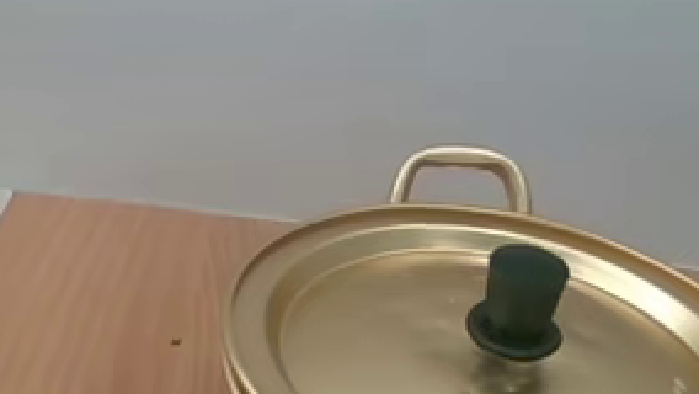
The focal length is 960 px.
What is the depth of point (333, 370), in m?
0.27
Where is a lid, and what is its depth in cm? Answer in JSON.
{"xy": [491, 370], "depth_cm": 26.5}
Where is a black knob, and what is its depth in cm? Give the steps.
Position in the image: (510, 326)
Opposite edges: (510, 357), (524, 244)
Apparent size = √((524 - 510)² + (357 - 244)²) = 114 px
Physical size ≈ 3.2 cm
Depth = focal length × physical size / apparent size = 960 × 3.2 / 114 = 26.9 cm
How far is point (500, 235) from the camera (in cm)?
34.3
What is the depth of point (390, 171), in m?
0.48
